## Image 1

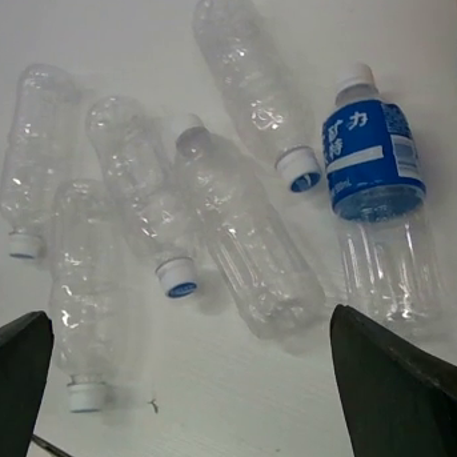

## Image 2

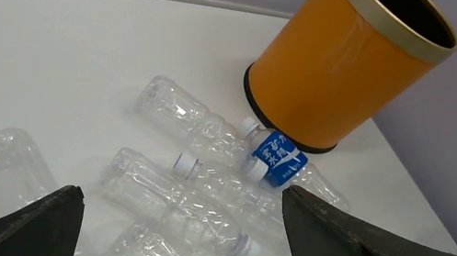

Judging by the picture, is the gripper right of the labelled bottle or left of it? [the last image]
Right
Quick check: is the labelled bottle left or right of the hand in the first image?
Right
